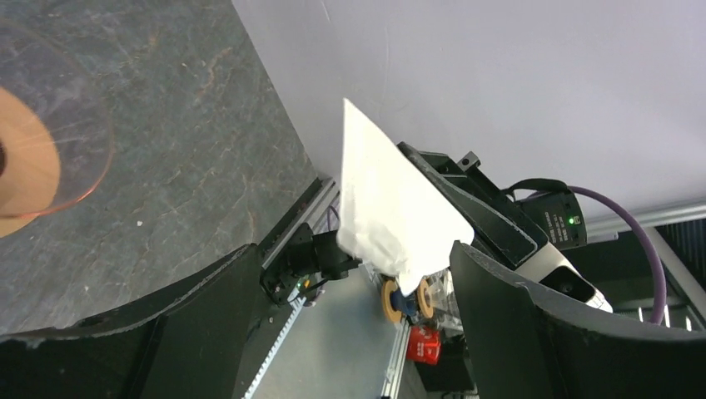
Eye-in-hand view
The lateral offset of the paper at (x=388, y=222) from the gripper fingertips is 1.8 cm to the right.
